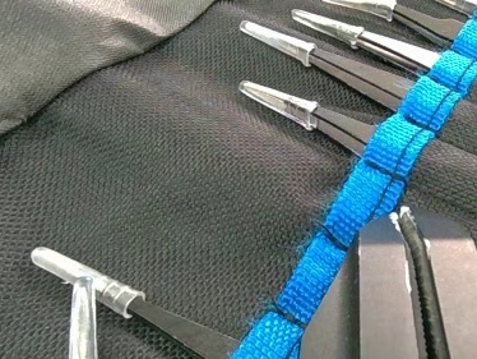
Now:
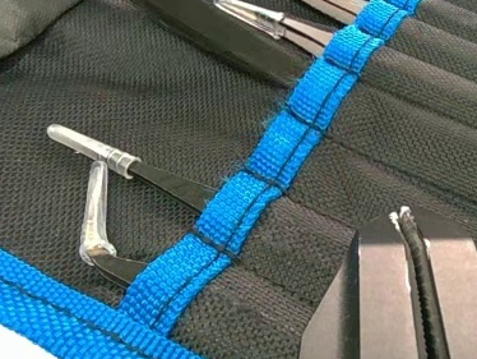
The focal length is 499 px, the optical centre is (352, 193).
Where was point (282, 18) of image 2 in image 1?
[315, 108]
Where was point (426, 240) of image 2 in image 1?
on the gripper
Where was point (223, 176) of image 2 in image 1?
[248, 318]
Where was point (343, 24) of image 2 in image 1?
[386, 109]
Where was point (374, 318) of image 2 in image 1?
on the gripper
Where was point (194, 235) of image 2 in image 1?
out of view
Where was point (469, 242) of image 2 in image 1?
on the gripper
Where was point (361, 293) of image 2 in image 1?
on the gripper
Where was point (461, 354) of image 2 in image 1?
on the gripper
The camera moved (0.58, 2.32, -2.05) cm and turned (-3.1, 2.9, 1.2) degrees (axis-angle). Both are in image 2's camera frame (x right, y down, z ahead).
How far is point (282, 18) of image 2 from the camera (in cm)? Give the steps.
In image 1: (315, 108)
Lens distortion: small
Corrected for the turn = (315, 108) rotated by (3.1, -2.9, -1.2) degrees = (287, 80)
Disparity in y = 80 - 18 = 62 px
Pixels from centre = 80 - 193 = -113 px
Depth = (focal length * move down - pixels from centre * move ahead) / disparity = (499 * 2.32 - (-113) * (-2.05)) / 62 = (1157.68 - 231.65) / 62 = 926.03 / 62 = 14.9 cm
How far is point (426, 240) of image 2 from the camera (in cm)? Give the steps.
In image 1: it moves with the camera, so can't triangulate
Depth: about 7.7 cm
